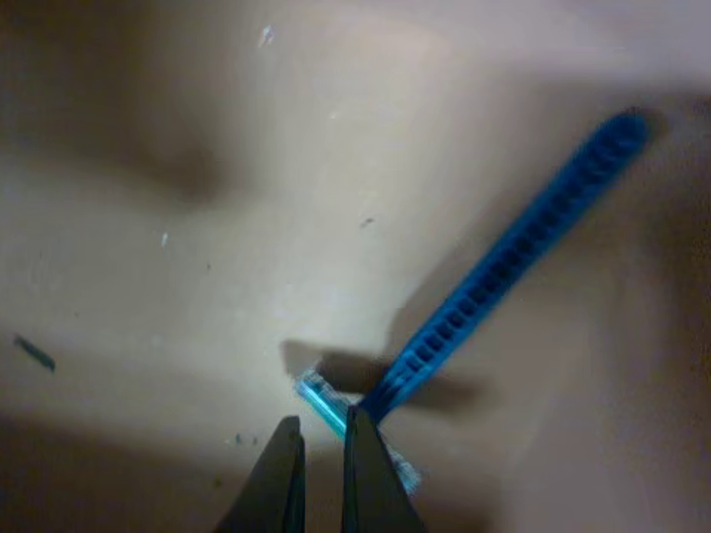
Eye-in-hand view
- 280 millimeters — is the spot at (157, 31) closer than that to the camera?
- Yes.
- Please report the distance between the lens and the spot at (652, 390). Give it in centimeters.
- 13.1 centimeters, roughly.
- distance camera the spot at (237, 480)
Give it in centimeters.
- Around 16.0 centimeters.
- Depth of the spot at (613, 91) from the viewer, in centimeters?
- 13.1 centimeters.
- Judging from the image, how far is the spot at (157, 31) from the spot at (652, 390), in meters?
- Approximately 0.156 meters.
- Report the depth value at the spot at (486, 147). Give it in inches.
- About 5.2 inches.
